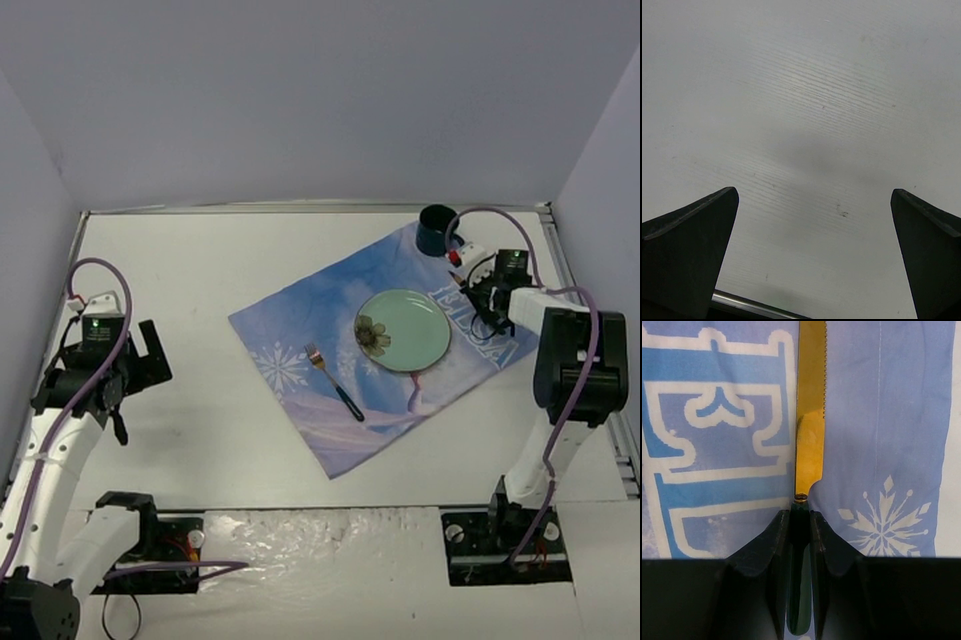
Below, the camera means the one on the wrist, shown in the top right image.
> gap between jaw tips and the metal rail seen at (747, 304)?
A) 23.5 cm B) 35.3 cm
A) 23.5 cm
